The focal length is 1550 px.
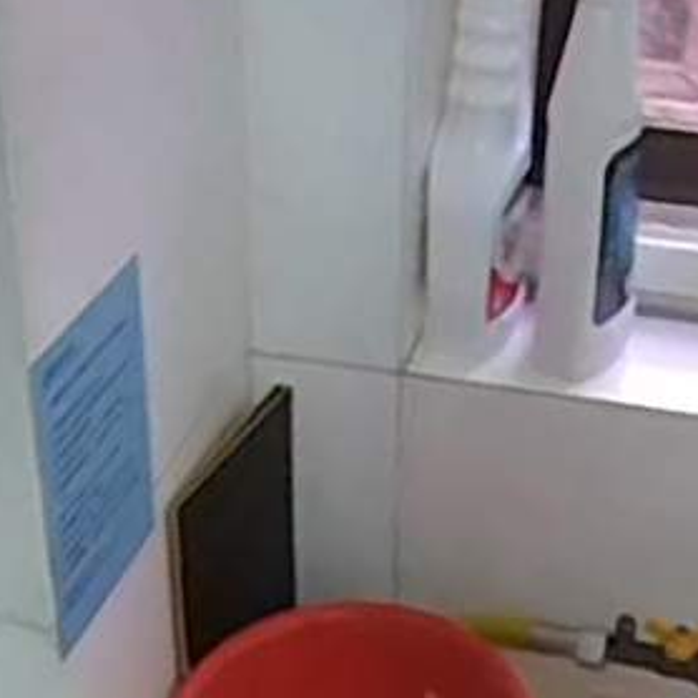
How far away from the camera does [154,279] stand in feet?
2.831

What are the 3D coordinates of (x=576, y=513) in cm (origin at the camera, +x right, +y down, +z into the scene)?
(12.7, 9.2, 86.1)

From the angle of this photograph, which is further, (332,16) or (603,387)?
(603,387)

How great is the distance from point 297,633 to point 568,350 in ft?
0.719

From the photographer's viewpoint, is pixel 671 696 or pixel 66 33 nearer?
pixel 66 33

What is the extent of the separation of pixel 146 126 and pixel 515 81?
197 millimetres

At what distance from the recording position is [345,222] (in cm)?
84.3

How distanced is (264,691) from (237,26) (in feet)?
1.172

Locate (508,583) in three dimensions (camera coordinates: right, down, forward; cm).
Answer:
(9.2, 13.6, 89.1)

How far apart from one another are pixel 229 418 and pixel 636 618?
0.845 feet

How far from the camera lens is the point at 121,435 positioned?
28.26 inches

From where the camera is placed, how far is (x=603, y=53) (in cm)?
76.0

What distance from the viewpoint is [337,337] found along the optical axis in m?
0.863

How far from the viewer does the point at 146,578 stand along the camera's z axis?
30.58 inches

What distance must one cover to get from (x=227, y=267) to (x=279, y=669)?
22.3 centimetres

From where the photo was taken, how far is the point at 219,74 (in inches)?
32.17

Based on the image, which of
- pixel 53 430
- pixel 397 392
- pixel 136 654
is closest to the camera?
pixel 53 430

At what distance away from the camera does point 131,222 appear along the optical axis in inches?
33.80

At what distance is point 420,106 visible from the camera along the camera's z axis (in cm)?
80.3

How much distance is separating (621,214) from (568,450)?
0.134m

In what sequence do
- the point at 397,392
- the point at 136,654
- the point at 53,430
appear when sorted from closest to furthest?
the point at 53,430 → the point at 136,654 → the point at 397,392

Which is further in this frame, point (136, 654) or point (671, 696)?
point (671, 696)

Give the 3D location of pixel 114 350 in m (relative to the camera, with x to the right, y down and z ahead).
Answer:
(-0.103, 0.001, 0.693)
